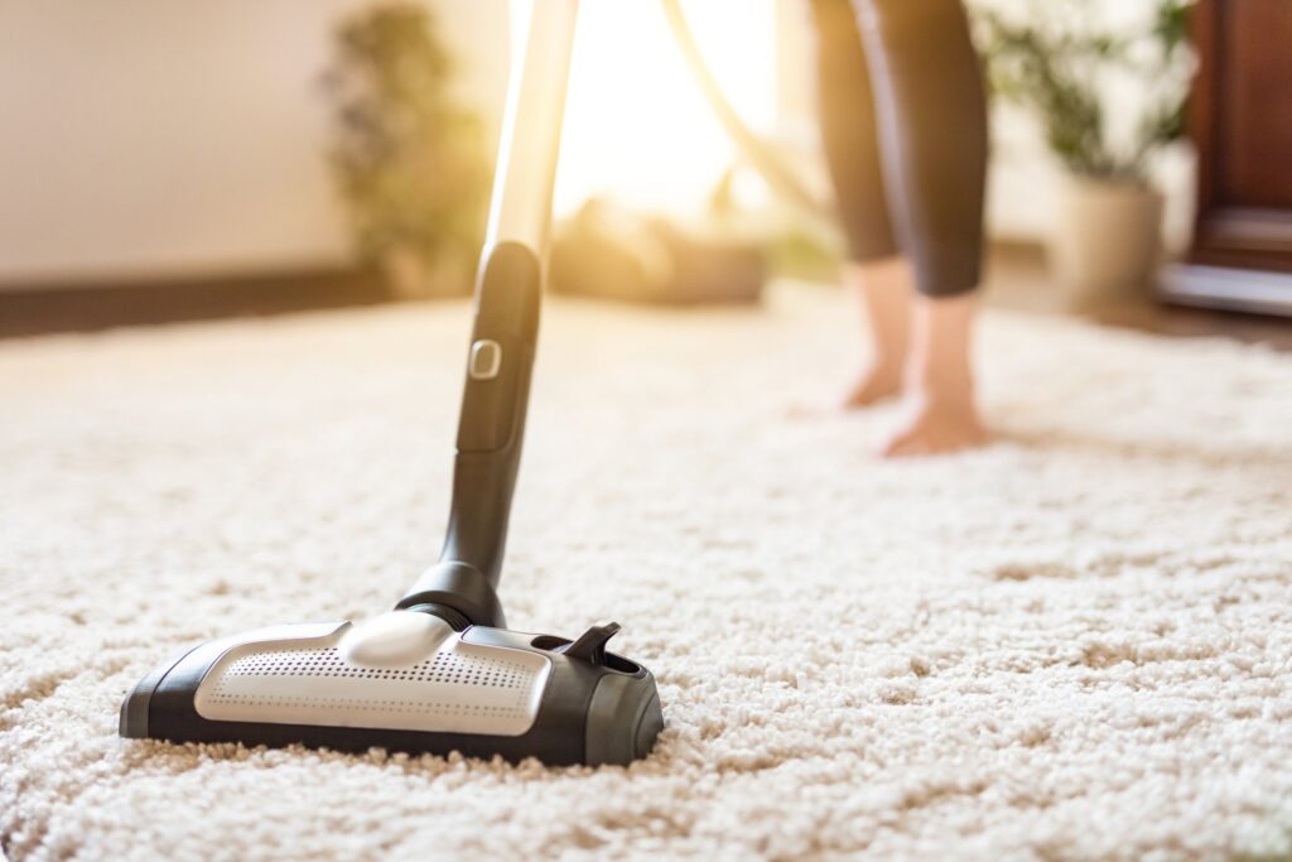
The vacuum nozzle sits 101.9 centimeters from the camera.
The straight-line distance between the black vacuum handle at (488, 438) and the vacuum nozzle at (405, 692) is 20.7 centimeters.
The z-distance from the camera to the black vacuum handle at (488, 438) is 117.5 centimeters.
When pixel (881, 621) and the silver plate on vacuum head are compared by distance to the camera, the closer is the silver plate on vacuum head.
The camera is separated from pixel (1066, 692) by 108.6 centimeters.
The vector from the silver plate on vacuum head at (377, 690) to pixel (924, 241) has a length of 76.0 centimeters.
Pixel (1210, 645) appears at a camera distance of 113.6 centimeters.
